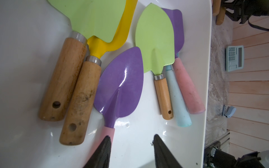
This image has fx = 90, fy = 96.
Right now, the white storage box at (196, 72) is 16.6 cm from the gripper tips.
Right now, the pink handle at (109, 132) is 4.6 cm from the gripper tips.
